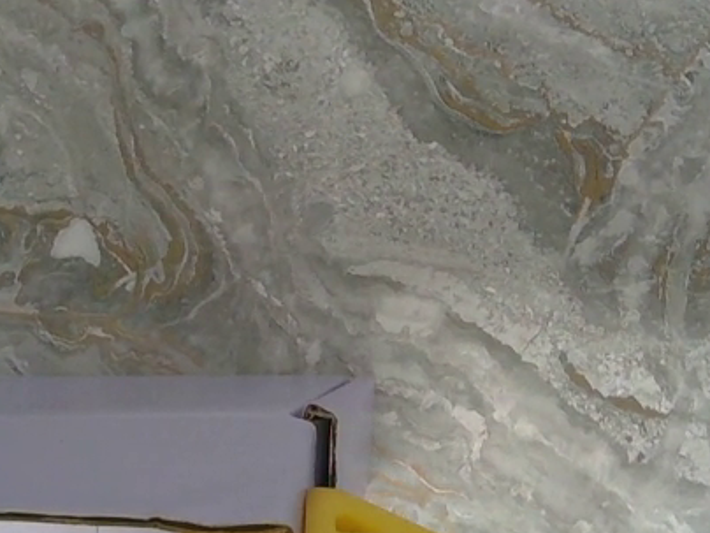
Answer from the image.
please estimate depth for the point at x=152, y=280
Answer in mm. A rough figure will do.
Roughly 262 mm from the viewpoint.
the depth at the point at x=531, y=400 (mm)? A rough figure will do.
It's about 247 mm away.
How distant is the point at x=492, y=500 from the point at x=531, y=400 (mm)? A rough figure will do.
About 37 mm.
